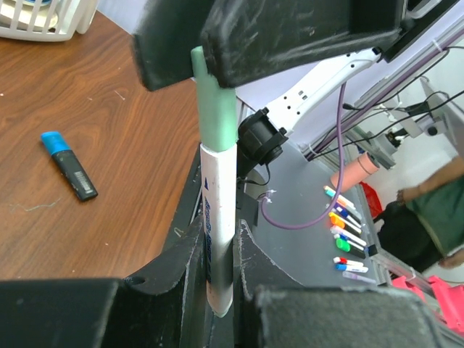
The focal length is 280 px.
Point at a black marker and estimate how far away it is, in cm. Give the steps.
Location: (61, 154)
Opposite edges: (48, 132), (90, 198)
Size in pixels = sqrt((90 - 48)**2 + (198 - 132)**2) = 78 px
Actual size ~ 10.7 cm
Distance from the camera = focal length * actual size / size in pixels = 280 * 10.7 / 78 = 38.4 cm
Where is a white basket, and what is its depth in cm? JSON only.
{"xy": [26, 19], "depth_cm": 41.9}
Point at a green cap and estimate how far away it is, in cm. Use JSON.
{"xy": [342, 244], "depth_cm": 67.8}
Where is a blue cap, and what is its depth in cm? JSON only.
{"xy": [54, 141], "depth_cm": 36.9}
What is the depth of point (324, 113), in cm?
80.2
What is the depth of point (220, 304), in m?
0.13
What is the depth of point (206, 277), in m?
0.12
